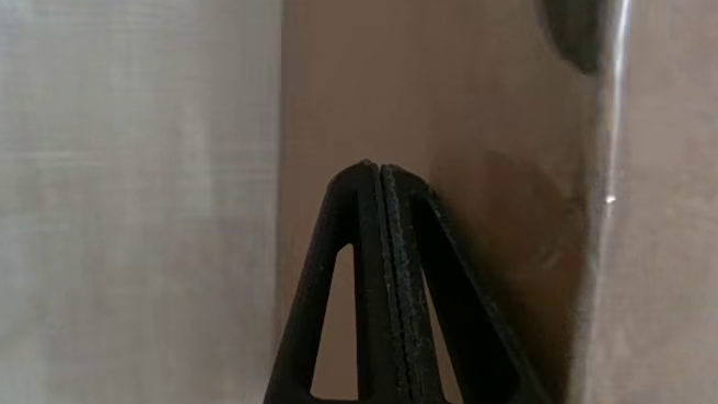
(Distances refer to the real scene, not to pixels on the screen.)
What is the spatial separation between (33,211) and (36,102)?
0.117 feet

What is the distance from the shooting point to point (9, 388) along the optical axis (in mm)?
237

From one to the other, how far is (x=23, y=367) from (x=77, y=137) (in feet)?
0.274

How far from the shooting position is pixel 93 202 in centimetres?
23.1

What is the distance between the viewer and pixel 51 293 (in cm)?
23.4

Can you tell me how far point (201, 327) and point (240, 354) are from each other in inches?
0.79

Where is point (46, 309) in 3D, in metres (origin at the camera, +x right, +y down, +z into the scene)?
(-0.107, 0.037, 0.235)

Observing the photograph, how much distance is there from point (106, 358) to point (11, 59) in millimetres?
108

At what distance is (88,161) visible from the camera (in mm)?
226

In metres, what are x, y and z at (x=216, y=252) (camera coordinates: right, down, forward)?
(-0.052, 0.018, 0.255)

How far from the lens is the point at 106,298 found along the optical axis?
0.797ft

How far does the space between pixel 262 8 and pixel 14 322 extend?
0.439ft

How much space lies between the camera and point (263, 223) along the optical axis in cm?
26.0

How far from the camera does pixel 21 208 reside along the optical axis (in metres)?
0.222

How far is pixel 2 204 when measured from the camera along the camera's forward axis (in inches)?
8.61

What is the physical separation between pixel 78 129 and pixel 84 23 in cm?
3.3

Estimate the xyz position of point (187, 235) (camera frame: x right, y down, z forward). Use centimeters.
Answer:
(-6.1, 1.2, 24.9)

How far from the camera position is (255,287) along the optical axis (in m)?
0.266
